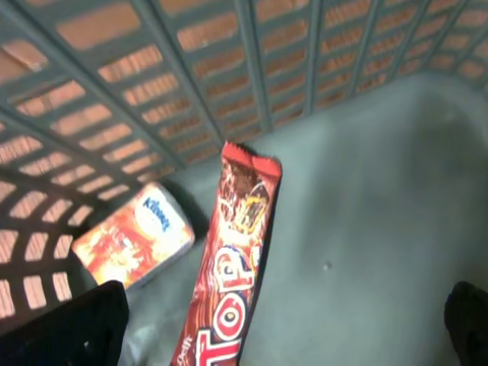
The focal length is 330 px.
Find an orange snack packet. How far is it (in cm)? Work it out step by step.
Pixel: (133, 236)
Endpoints: (91, 276), (180, 206)
Size in pixels = √((180 − 91)² + (276 − 206)²) = 113 px
True size ≈ 7.7 cm
Distance from the camera = focal length × true size / size in pixels = 330 × 7.7 / 113 = 22.5 cm
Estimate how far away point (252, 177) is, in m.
0.250
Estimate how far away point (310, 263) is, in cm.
26.1
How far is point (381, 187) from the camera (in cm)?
27.3
